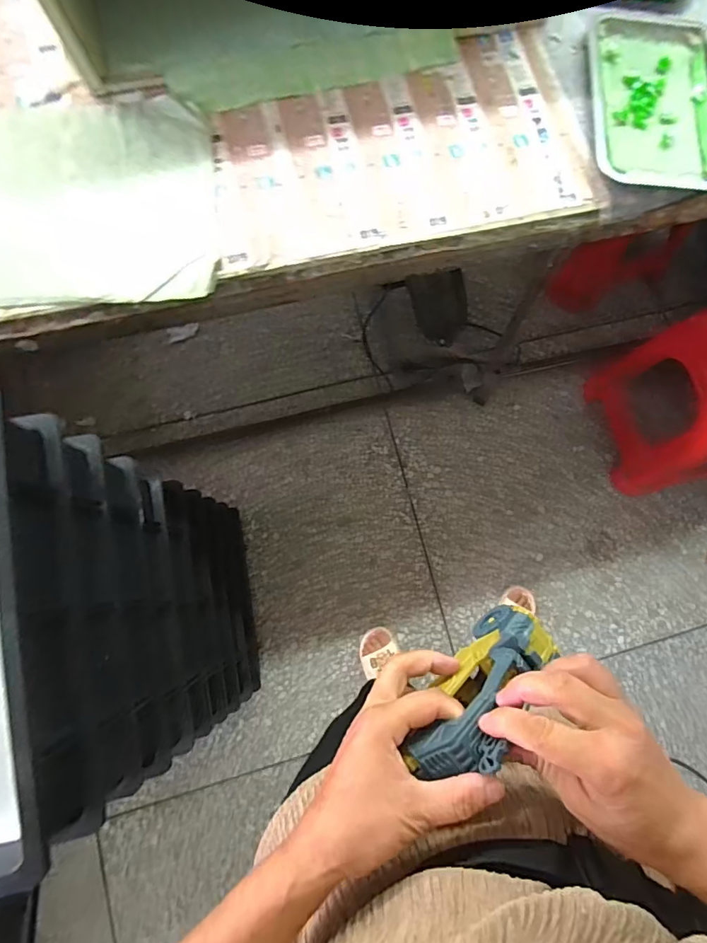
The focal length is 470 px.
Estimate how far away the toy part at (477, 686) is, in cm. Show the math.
Endpoints: (524, 605), (431, 781)
Physical size ≈ 14.6 cm
Size in pixels = √((524 - 431)² + (781 - 605)²) = 199 px
Depth = focal length · physical size / size in pixels = 470 · 14.6 / 199 = 34.5 cm
